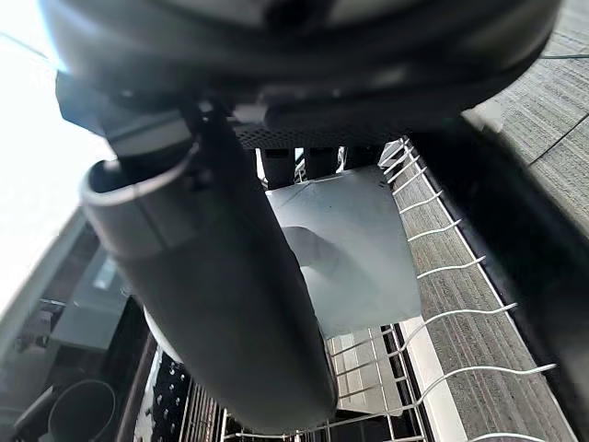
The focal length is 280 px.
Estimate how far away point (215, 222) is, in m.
0.05
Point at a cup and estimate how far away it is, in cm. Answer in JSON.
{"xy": [354, 249], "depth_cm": 10.4}
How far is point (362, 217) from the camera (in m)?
0.11
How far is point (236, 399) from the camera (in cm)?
6.1
